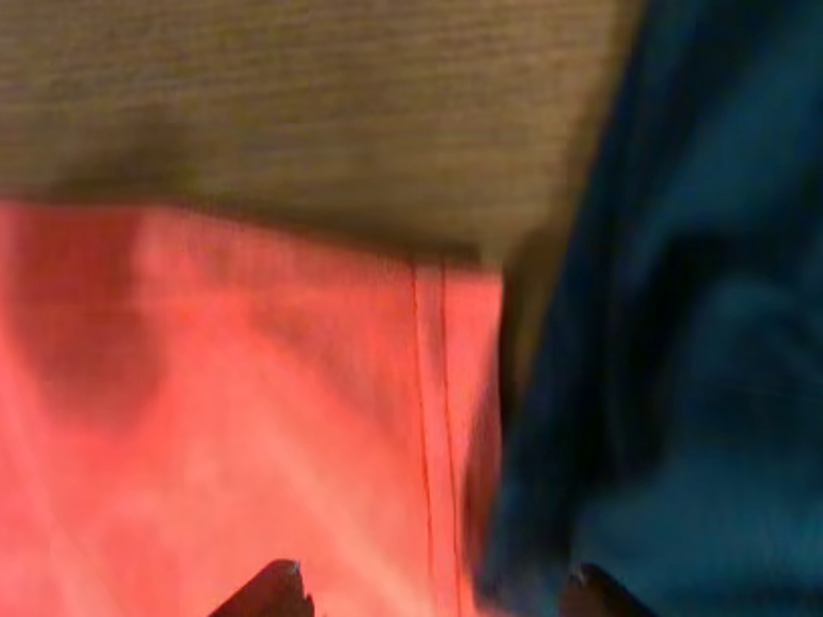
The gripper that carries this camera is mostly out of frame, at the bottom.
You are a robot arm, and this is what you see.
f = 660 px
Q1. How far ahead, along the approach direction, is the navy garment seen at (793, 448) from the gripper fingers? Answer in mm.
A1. Depth-wise, along the approach, the navy garment seen at (793, 448) lies in front of the fingers by 36 mm.

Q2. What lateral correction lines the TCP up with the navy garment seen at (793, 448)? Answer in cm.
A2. Seen from the wrist camera, the navy garment seen at (793, 448) is offset from the fingertips by 7.0 cm to the right.

